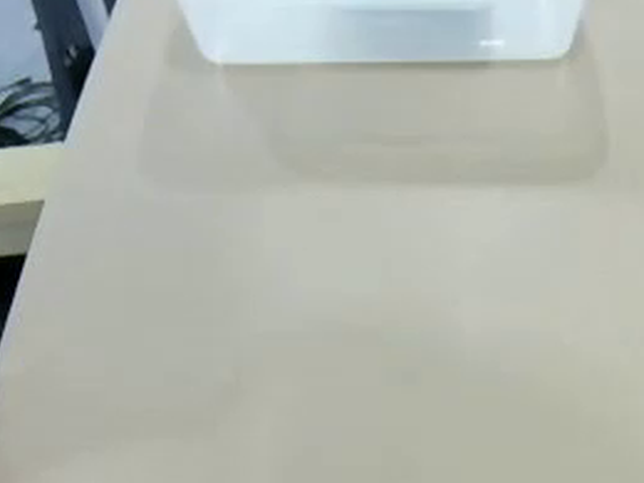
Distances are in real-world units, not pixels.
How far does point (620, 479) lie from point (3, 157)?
1.53m

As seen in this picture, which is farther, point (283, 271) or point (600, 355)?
point (283, 271)

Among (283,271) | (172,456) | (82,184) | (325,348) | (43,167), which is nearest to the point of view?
(172,456)

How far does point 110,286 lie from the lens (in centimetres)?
57.3

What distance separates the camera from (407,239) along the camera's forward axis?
0.57 metres

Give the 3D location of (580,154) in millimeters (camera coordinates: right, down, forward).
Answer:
(180, -64, 613)

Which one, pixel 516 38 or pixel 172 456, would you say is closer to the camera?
pixel 172 456

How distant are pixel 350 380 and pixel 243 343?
70 millimetres

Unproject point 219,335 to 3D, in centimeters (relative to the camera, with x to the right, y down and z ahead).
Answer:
(-6.2, 5.6, 53.7)

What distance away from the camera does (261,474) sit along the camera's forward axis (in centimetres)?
47.3

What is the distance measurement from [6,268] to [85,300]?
1.24 m

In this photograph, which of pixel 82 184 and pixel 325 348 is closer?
pixel 325 348

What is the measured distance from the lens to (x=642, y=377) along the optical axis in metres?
0.49

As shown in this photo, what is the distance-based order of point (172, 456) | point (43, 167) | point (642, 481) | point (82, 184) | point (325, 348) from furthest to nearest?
point (43, 167) > point (82, 184) > point (325, 348) > point (172, 456) > point (642, 481)

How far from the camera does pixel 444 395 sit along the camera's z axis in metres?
0.50

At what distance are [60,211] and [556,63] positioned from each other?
388 millimetres

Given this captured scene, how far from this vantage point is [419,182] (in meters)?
0.61

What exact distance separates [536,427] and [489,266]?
0.382 ft

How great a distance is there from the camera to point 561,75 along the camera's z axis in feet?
2.20

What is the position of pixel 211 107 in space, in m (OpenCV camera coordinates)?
(-0.083, -0.103, 0.679)

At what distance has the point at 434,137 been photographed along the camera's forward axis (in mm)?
635

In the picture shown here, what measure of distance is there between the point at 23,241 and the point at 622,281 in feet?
4.49

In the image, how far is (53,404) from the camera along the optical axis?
0.52 metres
